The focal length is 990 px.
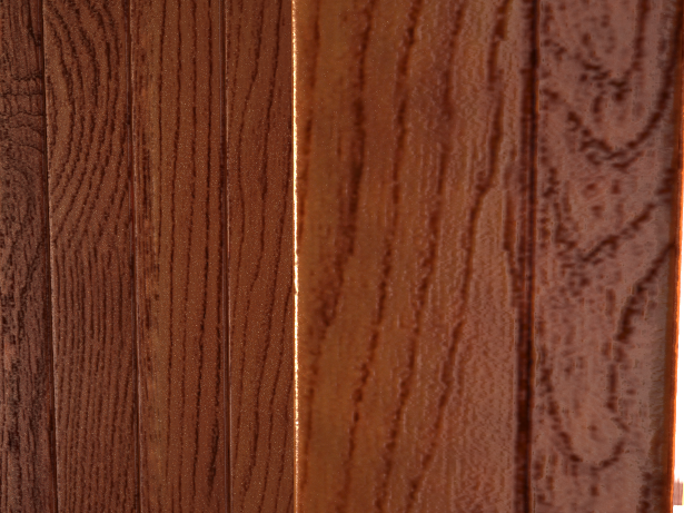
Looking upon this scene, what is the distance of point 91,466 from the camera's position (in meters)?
1.16

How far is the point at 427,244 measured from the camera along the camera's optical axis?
39 cm

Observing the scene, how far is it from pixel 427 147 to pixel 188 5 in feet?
2.47

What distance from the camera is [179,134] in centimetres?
109

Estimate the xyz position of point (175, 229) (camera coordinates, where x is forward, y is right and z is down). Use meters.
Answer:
(1.10, -0.19, -0.03)

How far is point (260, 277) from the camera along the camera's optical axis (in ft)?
3.51

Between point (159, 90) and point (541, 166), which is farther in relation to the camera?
point (159, 90)

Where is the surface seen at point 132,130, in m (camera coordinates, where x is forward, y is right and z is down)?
(1.11, -0.24, -0.14)

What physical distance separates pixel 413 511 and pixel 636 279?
13 cm

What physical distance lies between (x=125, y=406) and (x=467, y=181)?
84 cm

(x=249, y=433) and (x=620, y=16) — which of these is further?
(x=249, y=433)

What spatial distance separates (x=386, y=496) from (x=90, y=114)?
0.83 meters

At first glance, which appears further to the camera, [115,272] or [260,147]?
[115,272]

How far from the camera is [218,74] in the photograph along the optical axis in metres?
1.07

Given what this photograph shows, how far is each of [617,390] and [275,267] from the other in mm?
713

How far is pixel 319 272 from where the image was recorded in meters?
0.41

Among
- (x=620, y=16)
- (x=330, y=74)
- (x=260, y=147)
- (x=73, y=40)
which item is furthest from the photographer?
(x=73, y=40)

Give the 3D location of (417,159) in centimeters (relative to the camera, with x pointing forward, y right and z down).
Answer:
(39, 3, -4)

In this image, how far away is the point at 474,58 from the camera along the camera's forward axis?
1.26 ft

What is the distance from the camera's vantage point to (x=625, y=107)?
0.37 m

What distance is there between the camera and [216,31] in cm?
107

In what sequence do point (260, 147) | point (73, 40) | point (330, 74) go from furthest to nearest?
point (73, 40) > point (260, 147) > point (330, 74)

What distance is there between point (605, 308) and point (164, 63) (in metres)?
0.81
